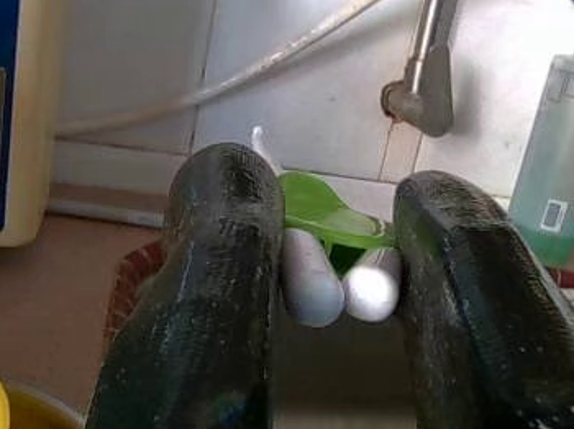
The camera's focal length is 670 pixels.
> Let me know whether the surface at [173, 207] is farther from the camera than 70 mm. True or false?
true
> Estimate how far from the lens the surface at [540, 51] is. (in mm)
560
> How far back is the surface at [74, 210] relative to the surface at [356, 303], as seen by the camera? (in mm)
366
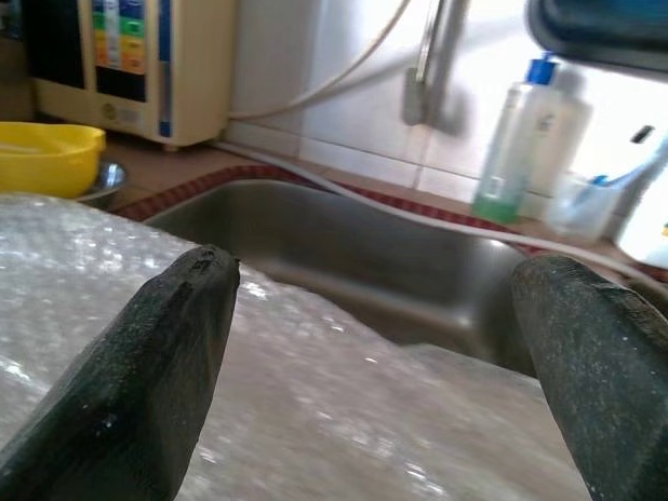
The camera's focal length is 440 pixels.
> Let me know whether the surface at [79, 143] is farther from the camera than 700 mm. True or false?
false
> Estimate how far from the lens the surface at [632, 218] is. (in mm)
537
